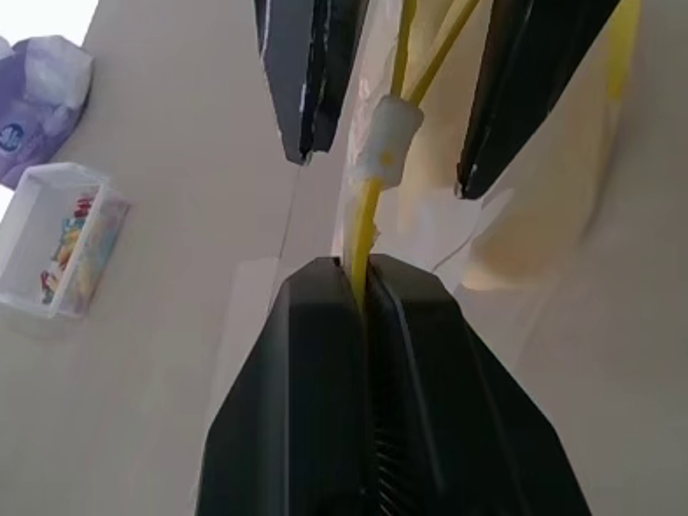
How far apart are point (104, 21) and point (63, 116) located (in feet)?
0.456

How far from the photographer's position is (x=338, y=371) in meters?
0.068

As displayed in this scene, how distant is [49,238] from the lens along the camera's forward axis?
47.2cm

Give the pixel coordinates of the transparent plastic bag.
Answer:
(426, 175)

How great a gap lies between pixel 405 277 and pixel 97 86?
22.30 inches

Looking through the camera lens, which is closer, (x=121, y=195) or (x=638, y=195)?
(x=638, y=195)

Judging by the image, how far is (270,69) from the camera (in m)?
0.090

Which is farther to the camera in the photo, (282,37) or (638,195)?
(638,195)

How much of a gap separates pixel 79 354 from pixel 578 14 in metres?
0.383

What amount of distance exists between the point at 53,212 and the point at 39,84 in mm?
158

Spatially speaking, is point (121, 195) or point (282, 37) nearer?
point (282, 37)

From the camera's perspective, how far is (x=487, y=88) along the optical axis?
0.300 ft

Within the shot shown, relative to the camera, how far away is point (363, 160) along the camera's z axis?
0.305 feet

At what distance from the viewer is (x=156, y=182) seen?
42.0cm

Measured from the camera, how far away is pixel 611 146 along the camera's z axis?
8.22 inches

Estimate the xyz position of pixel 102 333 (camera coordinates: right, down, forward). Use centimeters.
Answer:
(-14.1, 4.4, 39.6)

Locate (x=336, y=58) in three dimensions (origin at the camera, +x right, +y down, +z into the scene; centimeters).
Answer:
(-0.1, -2.6, 8.9)

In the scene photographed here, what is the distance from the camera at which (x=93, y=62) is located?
616 millimetres
